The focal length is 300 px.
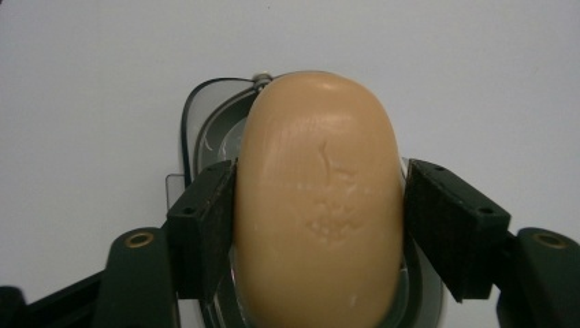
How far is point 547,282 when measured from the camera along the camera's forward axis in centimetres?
5.1

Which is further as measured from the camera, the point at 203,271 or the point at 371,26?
the point at 371,26

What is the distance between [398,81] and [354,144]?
15.6 cm

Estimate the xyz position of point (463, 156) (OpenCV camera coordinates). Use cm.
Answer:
(10.9, -0.4, 18.3)

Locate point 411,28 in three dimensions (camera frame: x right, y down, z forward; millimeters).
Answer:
(99, -110, 238)

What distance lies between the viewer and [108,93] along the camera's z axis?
0.625ft

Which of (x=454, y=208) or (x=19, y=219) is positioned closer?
(x=454, y=208)

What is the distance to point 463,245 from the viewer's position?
0.068 m

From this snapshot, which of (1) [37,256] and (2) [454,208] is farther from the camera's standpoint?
(1) [37,256]

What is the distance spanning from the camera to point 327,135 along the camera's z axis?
75 millimetres

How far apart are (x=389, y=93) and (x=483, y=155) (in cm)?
7.1

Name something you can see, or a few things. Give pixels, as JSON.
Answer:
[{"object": "tan soap bar", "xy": [319, 205]}, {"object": "clear dish", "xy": [205, 137]}]

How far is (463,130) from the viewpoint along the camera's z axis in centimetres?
19.3

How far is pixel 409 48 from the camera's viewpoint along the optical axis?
22.6cm

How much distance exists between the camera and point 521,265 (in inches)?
2.30

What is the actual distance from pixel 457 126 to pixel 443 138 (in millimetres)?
16

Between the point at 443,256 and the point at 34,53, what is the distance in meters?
0.268

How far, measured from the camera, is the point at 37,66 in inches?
7.77
